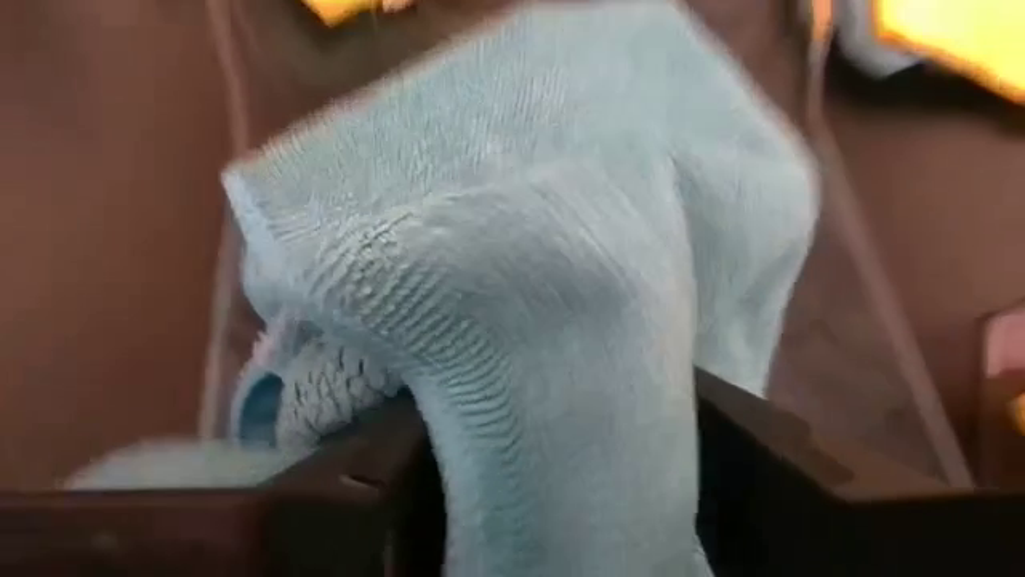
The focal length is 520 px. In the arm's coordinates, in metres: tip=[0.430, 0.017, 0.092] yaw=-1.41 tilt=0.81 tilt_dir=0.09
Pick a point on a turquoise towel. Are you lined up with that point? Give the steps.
Turquoise towel: pixel (529, 305)
Where the gripper would land if it went straight down: (564, 380)
Offset right in the picture ~ -0.010 m
Offset up in the picture ~ 0.001 m
Picture right, in the arm's axes = (cos(yaw), sin(yaw)) = (cos(-1.41), sin(-1.41)) = (0.160, -0.987)
Picture up, in the arm's axes = (-sin(yaw), cos(yaw)) = (0.987, 0.160)
Move = offset right * picture right + offset up * picture up = -0.010 * (0.160, -0.987) + 0.001 * (0.987, 0.160) = (-0.001, 0.010) m
Target = tip + move = (0.430, 0.017) + (-0.001, 0.010) = (0.429, 0.027) m
Distance to move = sqrt((-0.001)**2 + 0.010**2) = 0.010 m
Lined up (within 0.02 m)? 0.010 < 0.02, so yes
